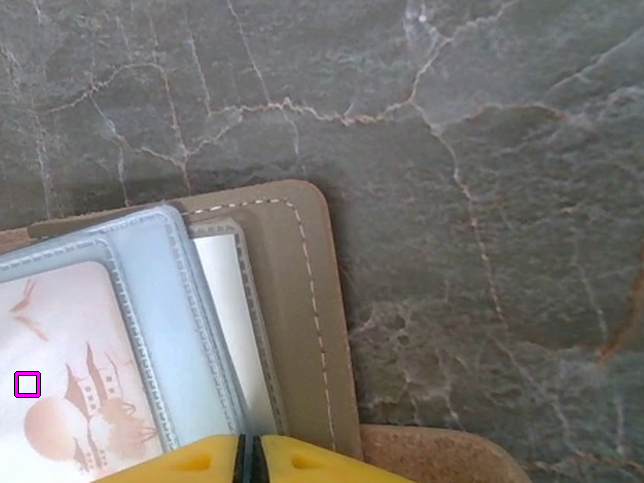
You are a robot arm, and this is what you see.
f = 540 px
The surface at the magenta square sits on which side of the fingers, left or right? left
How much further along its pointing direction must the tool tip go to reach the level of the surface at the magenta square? approx. 1.2 cm
